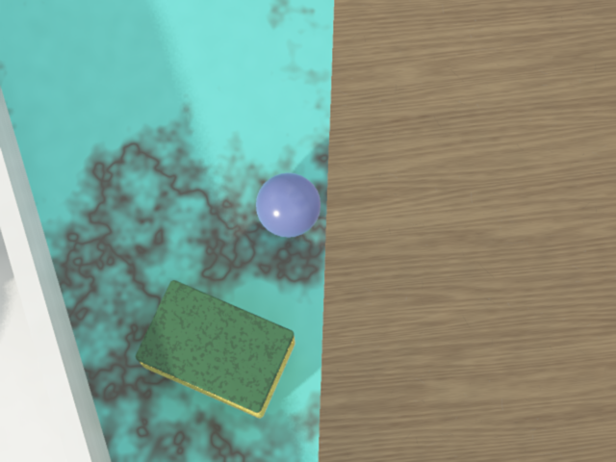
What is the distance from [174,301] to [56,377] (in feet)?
0.297

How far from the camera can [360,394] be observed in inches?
61.51

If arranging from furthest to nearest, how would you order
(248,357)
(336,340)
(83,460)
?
(336,340) > (248,357) > (83,460)

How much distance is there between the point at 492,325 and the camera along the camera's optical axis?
5.201 ft

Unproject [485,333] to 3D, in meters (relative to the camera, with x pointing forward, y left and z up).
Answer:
(1.583, -0.245, -0.142)

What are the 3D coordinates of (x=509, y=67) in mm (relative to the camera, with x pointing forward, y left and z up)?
(1682, -296, 239)

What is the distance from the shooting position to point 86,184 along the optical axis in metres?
0.787

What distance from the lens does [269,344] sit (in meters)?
0.719

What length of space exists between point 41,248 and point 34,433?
120 millimetres

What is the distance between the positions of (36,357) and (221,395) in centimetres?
13.4

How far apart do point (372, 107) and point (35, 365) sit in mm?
991

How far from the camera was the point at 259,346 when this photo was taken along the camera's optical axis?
0.719 m

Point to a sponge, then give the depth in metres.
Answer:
(216, 348), 0.719 metres

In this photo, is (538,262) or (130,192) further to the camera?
(538,262)

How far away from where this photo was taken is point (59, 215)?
782 mm

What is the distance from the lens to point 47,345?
0.684 metres

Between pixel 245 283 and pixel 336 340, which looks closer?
pixel 245 283

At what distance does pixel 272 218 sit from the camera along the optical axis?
744 mm
